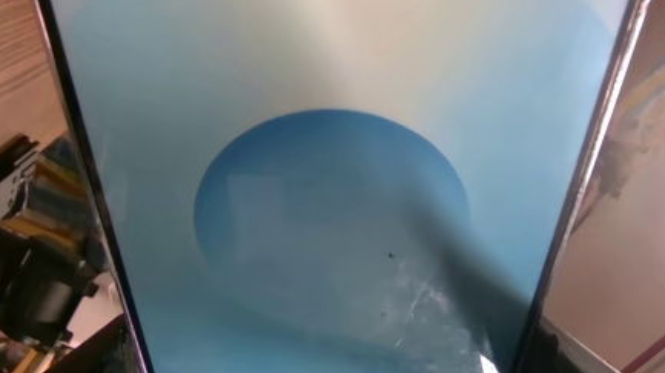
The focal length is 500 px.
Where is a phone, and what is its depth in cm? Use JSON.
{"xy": [340, 46], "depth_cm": 6.2}
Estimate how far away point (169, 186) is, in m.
0.073
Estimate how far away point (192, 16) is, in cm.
6.1
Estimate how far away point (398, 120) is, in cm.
6.7
